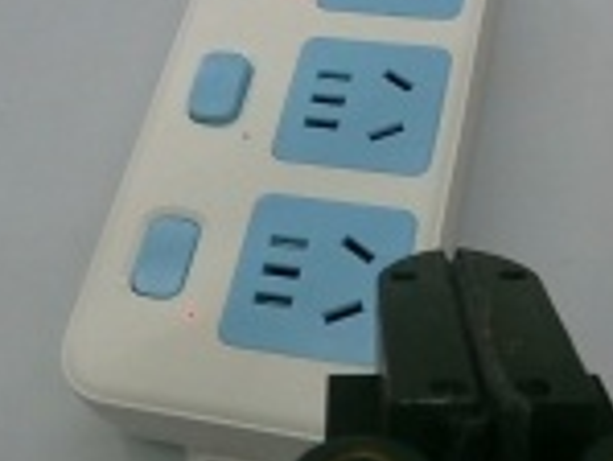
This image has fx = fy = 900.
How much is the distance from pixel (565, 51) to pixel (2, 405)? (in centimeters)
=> ~16.3cm
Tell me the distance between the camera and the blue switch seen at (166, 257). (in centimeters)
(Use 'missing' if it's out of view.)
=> ~18.5cm
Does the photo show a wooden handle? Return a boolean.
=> False
